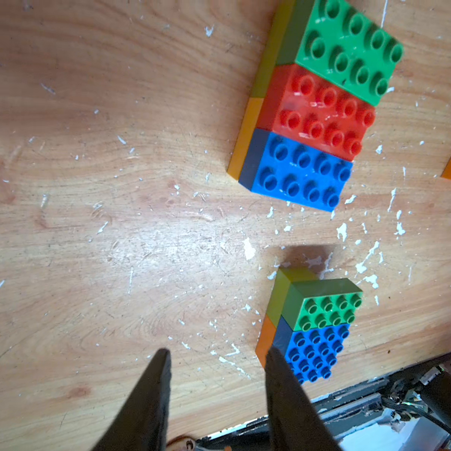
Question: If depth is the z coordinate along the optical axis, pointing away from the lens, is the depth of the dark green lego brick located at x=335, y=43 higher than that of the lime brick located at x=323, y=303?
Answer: No

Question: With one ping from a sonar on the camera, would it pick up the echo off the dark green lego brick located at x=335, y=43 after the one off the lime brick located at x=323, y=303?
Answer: No

